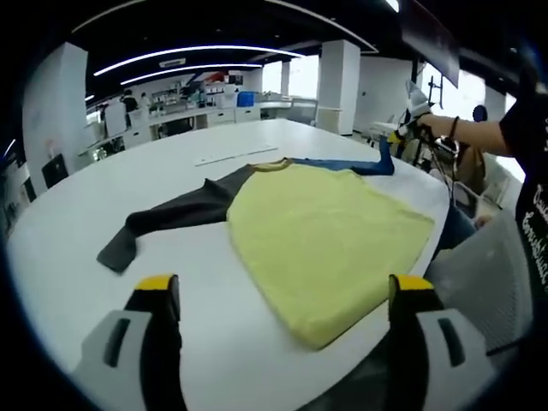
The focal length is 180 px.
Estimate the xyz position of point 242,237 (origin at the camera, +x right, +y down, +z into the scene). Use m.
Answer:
(-0.060, 0.053, 0.269)

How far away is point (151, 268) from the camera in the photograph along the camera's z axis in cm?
20.2

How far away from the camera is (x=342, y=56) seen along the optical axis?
122.39 inches

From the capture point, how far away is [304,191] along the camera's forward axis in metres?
0.387

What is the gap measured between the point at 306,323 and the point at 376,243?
17.5 cm

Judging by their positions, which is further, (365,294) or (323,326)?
(365,294)

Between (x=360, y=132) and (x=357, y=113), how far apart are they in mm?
597

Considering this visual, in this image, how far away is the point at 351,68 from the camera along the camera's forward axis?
3359 mm

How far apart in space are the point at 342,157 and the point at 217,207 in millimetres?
461

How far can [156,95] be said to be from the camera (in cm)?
428.6

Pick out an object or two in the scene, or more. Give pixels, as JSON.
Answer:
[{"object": "white table", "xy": [103, 205]}, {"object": "black shirt", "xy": [527, 138]}, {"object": "grey chair", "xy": [488, 277]}]

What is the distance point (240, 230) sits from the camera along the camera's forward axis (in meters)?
0.279

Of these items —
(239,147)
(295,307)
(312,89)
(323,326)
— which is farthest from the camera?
(312,89)

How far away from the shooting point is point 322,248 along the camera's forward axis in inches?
10.06

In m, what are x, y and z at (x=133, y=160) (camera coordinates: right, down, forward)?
(-0.653, -0.184, 0.580)

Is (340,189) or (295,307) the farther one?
(340,189)

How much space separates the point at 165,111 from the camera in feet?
9.291

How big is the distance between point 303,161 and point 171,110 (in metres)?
3.759
